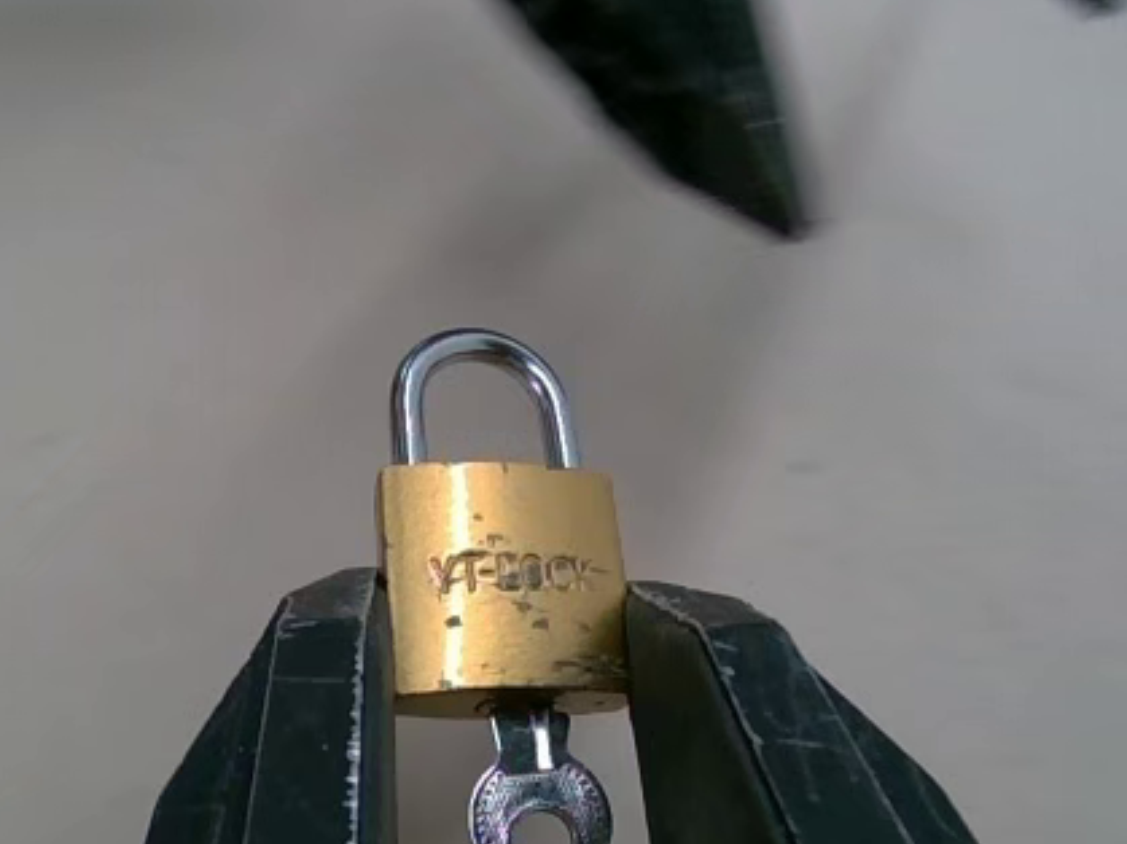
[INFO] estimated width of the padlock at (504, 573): 2.3 cm.
